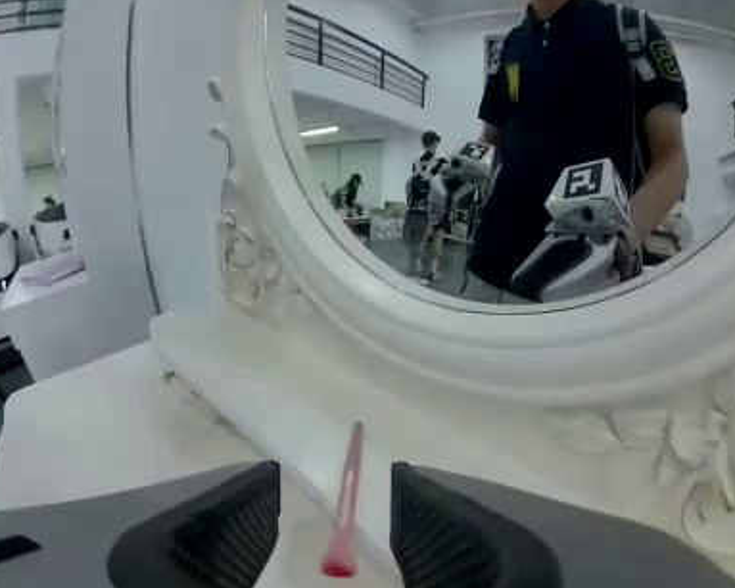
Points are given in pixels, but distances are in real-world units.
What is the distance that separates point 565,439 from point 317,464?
17.1 cm

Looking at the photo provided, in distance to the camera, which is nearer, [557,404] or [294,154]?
[557,404]

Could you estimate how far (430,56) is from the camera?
4.021m

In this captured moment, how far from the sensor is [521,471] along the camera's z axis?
7.19 inches

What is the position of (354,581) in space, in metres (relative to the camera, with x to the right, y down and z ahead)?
(-0.004, 0.225, 0.168)

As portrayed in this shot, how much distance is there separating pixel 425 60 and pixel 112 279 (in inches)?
206.93

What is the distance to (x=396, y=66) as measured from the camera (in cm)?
420.9

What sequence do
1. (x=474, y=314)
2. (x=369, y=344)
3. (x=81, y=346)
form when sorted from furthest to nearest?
1. (x=81, y=346)
2. (x=369, y=344)
3. (x=474, y=314)

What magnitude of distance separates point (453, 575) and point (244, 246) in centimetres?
35.7

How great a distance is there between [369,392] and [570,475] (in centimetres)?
17.7

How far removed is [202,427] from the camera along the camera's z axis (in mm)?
302

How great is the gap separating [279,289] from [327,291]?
103 mm

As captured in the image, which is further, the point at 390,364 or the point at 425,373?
the point at 390,364

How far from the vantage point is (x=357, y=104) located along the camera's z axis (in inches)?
162.84

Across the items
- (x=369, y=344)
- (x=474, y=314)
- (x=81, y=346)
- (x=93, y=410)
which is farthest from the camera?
(x=81, y=346)

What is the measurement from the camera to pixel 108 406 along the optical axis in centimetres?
30.1

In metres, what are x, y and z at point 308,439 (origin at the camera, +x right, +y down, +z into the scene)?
(-0.045, 0.112, 0.205)

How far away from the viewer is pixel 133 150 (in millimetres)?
865

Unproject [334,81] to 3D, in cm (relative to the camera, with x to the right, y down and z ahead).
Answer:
(-41.9, -321.0, 389.7)

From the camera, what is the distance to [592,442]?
0.150 metres

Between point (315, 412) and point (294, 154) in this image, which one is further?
point (294, 154)

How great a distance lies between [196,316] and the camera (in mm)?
387

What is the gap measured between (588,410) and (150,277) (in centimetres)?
143.2
